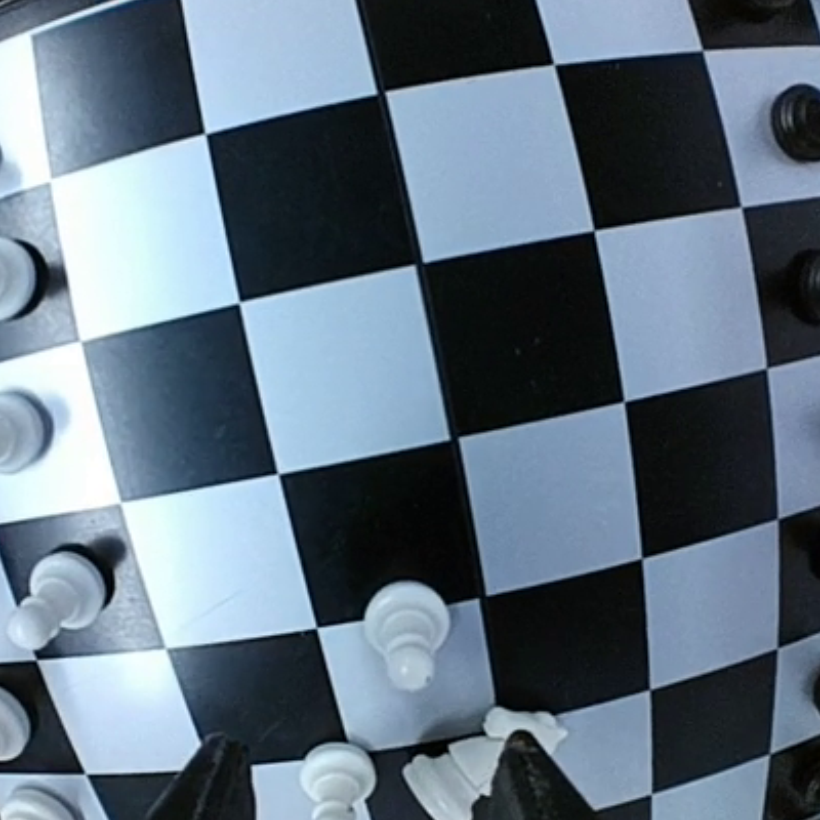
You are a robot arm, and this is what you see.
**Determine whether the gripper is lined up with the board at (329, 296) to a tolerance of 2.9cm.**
no

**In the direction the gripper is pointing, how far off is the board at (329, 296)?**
Roughly 5.5cm.

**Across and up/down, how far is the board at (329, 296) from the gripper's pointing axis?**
Left by 0.7cm and up by 5.4cm.

